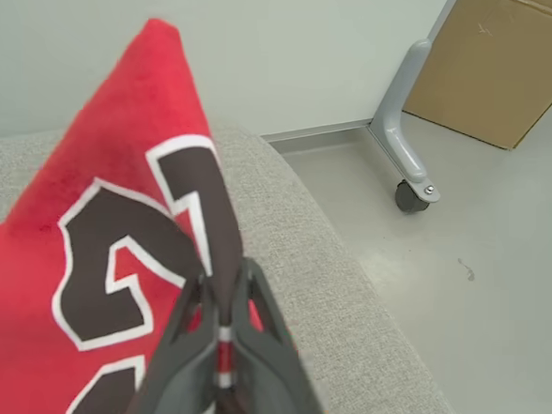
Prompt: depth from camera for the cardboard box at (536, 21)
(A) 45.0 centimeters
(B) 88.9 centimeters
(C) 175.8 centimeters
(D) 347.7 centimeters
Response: (B)

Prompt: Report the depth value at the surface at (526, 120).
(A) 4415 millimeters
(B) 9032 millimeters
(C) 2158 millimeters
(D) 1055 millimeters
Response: (D)

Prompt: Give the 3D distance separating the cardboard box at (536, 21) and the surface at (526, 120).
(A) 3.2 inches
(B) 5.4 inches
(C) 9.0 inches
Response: (C)

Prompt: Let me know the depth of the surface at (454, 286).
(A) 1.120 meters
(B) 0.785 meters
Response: (B)

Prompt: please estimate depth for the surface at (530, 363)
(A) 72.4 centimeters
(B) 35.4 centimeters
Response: (A)

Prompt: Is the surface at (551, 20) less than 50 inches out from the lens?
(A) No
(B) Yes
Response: (B)

